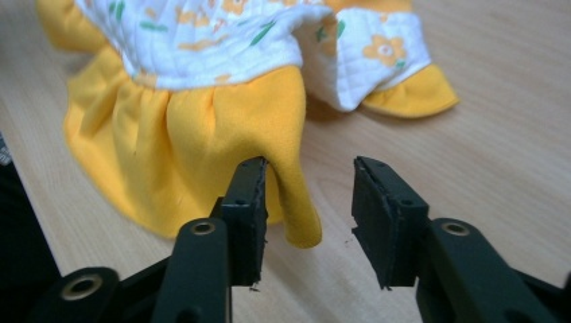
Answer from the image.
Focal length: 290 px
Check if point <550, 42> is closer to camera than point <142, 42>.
Nope.

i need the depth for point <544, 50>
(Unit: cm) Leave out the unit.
21.7

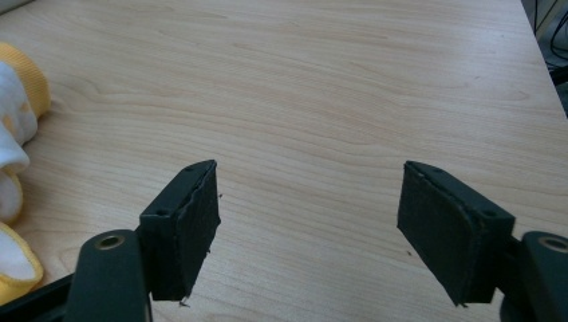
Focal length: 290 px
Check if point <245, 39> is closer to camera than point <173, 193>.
Nope.

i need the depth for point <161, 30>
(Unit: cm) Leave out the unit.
31.4

